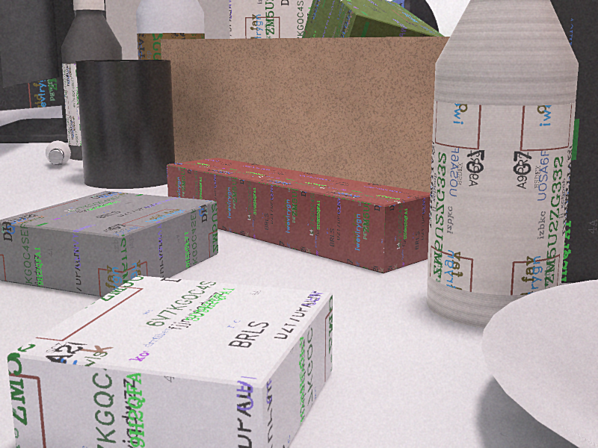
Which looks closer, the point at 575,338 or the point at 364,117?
the point at 575,338

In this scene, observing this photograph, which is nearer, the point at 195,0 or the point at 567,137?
the point at 567,137

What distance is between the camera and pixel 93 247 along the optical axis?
1.138 ft

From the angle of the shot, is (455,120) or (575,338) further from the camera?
(455,120)

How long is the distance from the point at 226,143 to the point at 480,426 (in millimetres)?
479

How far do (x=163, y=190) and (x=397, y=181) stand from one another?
188 mm

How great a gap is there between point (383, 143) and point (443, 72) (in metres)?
0.273

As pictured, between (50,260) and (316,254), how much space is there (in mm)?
142

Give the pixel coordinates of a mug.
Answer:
[125,122]

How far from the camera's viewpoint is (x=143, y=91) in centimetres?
60.4

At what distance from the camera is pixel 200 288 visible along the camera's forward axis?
26.8cm

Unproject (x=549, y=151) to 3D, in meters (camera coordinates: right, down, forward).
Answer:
(0.098, -0.029, 0.296)

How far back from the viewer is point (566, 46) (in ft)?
0.970

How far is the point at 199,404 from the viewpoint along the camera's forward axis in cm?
19.8

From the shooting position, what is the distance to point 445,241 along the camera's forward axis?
316 millimetres

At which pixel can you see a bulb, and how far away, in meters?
[57, 152], 0.711 meters

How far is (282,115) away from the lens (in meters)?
0.631

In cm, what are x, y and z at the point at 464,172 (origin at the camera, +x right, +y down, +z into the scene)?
(6.7, -2.1, 30.3)

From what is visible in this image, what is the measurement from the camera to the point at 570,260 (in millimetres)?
367
